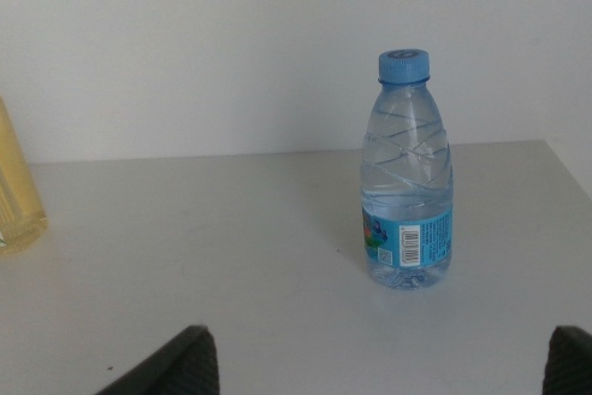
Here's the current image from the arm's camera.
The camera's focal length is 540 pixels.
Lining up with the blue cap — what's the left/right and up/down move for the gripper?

Roughly 2 cm right and 4 cm up.

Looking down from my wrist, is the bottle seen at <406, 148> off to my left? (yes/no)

No

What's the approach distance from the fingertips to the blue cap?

Approximately 23 cm.

